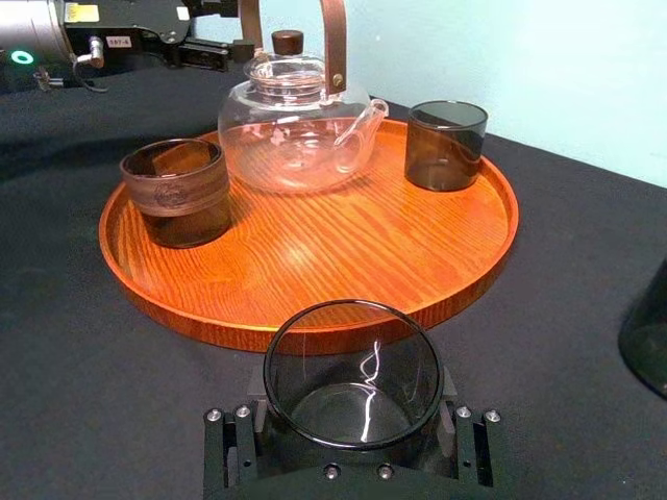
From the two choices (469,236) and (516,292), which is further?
(469,236)

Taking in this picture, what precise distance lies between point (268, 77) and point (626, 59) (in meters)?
0.325

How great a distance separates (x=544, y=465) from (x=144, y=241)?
290 millimetres

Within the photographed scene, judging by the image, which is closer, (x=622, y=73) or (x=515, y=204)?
(x=515, y=204)

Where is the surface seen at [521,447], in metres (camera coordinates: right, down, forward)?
(0.084, 0.087, 0.184)

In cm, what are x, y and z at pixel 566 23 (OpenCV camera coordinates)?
(22.4, -22.7, 39.5)

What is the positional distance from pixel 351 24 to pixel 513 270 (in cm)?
48.7

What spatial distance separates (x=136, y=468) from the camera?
0.587 ft

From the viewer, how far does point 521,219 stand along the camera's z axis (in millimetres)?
335

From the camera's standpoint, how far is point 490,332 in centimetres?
23.8

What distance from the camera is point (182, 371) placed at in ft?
0.719

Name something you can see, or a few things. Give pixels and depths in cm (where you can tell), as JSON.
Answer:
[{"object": "dark smoked glass", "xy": [352, 359]}, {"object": "dark-banded cup", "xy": [175, 190], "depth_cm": 26.9}, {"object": "tray", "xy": [312, 261], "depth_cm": 28.9}]

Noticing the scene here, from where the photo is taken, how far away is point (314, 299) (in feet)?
0.849

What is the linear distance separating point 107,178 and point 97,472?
313mm

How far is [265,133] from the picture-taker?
1.085 ft

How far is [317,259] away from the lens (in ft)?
0.956

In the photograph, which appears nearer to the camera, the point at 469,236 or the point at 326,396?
the point at 326,396

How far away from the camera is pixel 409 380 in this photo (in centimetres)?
18.5
